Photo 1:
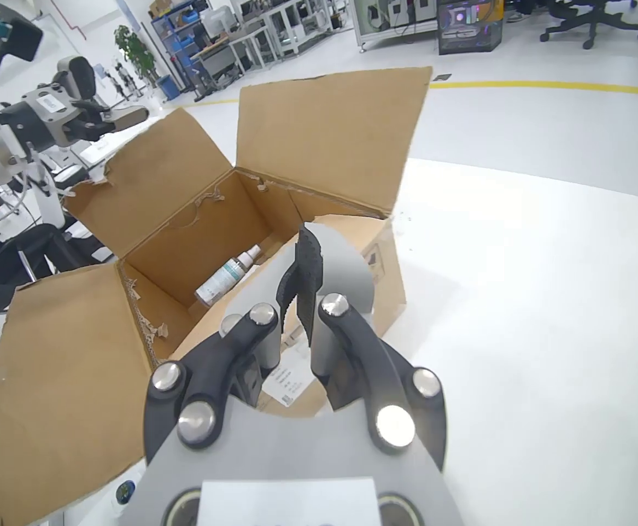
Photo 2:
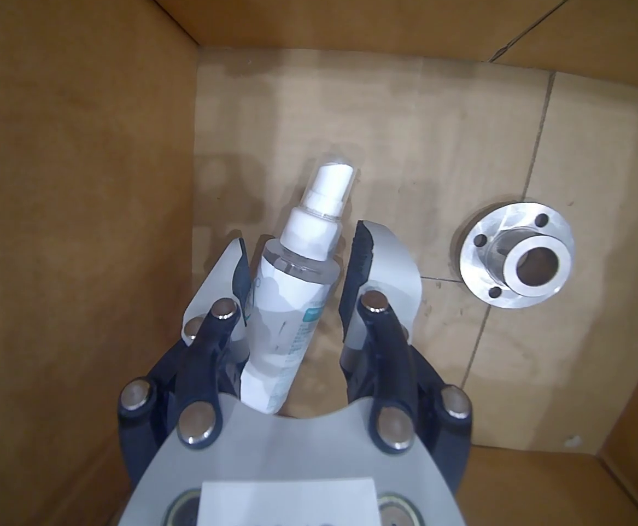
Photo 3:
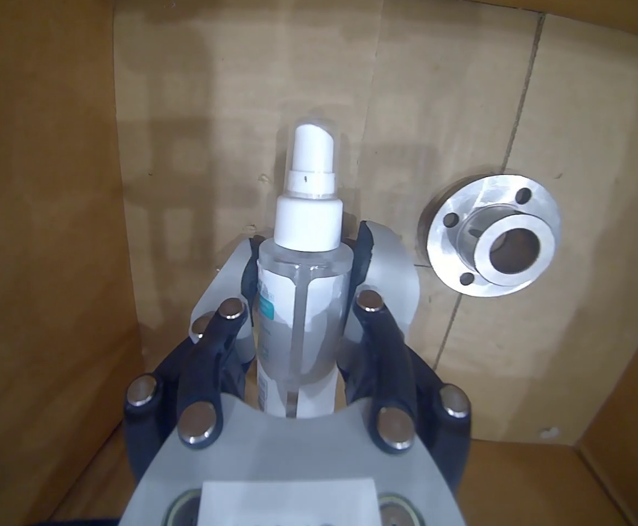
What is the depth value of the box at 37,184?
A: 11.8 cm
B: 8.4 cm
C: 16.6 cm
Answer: B
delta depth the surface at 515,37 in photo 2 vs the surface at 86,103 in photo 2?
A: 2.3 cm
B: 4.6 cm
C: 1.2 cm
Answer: A
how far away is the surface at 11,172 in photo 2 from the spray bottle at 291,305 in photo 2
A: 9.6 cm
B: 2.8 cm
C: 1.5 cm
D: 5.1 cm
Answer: A
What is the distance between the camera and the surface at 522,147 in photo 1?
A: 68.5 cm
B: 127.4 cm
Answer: B
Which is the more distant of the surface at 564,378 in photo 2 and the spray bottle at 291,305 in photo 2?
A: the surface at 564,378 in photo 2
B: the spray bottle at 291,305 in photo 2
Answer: A
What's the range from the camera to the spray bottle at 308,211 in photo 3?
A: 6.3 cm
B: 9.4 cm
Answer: B
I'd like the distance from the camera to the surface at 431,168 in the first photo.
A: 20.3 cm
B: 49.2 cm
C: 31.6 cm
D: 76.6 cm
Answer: B
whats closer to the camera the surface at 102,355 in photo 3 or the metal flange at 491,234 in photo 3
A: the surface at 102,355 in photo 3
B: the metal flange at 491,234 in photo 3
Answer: B
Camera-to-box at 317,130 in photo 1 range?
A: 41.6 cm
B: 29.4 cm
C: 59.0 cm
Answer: B
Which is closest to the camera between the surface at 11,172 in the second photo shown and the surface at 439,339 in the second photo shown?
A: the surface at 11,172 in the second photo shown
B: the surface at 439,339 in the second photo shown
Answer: A
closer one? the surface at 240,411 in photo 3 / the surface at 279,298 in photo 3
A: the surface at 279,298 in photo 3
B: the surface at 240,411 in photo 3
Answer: B
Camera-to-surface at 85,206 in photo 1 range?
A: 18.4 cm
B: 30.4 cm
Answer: B
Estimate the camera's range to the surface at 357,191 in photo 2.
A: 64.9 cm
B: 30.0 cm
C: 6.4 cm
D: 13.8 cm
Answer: D
